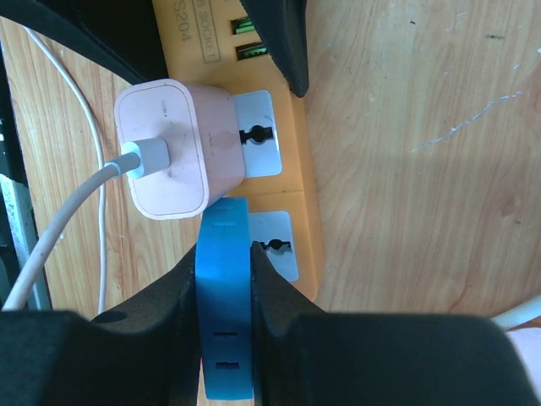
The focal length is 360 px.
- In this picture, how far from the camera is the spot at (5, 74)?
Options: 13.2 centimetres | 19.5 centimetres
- 19.5 centimetres
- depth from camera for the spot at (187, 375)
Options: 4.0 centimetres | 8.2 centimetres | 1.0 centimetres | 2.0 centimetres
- 8.2 centimetres
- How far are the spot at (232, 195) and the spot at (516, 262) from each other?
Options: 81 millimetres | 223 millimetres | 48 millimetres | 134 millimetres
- 134 millimetres
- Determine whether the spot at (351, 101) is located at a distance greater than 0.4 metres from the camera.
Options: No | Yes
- No
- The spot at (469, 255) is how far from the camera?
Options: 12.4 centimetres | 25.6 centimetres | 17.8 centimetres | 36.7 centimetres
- 17.8 centimetres
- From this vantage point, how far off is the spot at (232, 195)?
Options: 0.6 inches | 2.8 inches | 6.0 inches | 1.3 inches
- 6.0 inches
